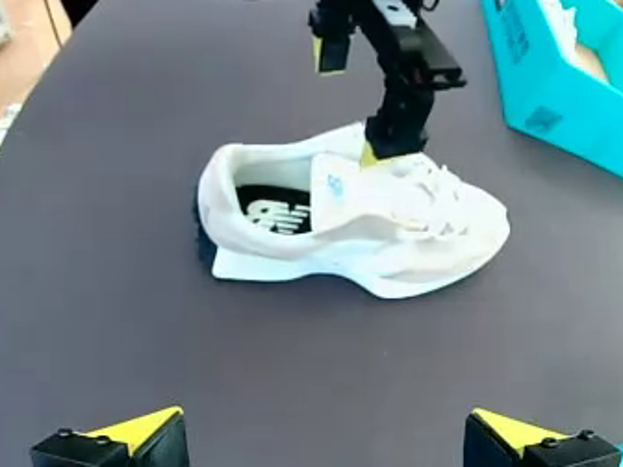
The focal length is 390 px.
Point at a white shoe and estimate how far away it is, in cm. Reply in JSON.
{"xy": [399, 227], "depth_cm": 29.0}
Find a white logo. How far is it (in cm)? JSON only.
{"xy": [271, 215], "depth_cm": 32.5}
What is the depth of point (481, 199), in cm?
34.3
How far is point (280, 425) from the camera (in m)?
0.32
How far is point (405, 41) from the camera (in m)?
0.13
